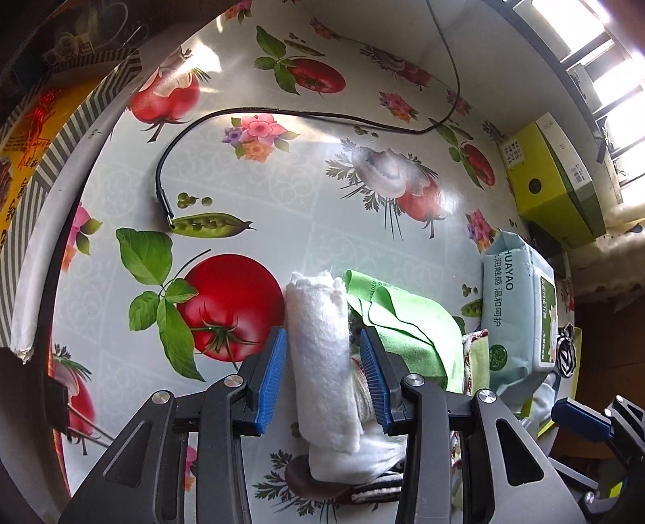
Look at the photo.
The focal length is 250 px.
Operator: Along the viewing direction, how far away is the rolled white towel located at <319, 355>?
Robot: It's about 120 mm away.
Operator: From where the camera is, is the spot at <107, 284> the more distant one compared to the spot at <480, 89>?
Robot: No
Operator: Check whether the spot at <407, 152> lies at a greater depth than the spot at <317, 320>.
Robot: Yes
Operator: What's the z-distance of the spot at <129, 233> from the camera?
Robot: Around 129 mm.
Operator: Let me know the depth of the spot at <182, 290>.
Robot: The spot at <182, 290> sits about 137 mm away.
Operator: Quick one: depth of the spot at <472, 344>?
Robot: The camera is 157 mm from the spot at <472, 344>.
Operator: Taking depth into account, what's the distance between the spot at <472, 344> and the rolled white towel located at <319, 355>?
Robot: Best guess: 123 mm.
